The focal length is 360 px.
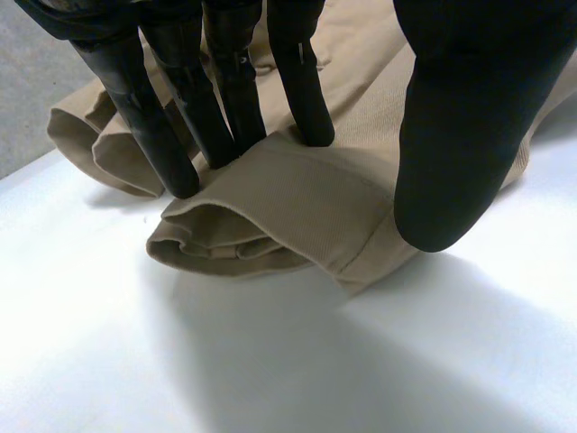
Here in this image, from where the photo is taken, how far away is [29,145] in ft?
1.943

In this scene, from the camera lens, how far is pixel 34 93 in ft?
1.904

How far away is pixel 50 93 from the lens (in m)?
0.592

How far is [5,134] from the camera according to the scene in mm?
570

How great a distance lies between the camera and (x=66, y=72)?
0.599 meters

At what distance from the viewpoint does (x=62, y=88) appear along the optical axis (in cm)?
60.2
